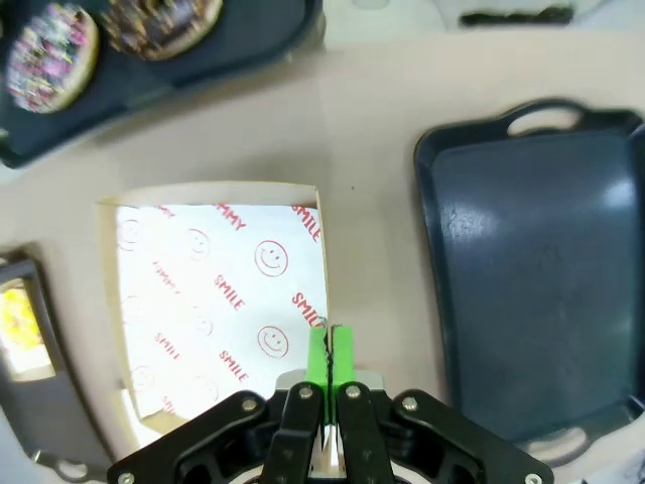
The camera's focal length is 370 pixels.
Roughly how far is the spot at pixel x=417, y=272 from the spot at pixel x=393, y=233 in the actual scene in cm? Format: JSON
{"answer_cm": 4.5}
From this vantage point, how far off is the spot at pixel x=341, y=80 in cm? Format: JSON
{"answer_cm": 32.7}
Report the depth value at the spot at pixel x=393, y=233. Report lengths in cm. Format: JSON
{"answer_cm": 34.5}
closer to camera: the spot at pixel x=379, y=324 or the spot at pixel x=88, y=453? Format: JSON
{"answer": "spot at pixel x=379, y=324"}
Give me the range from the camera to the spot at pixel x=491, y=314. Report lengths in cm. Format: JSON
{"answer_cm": 34.1}
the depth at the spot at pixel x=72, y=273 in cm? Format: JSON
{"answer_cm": 39.6}
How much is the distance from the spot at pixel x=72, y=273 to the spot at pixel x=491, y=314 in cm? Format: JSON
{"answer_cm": 50.0}
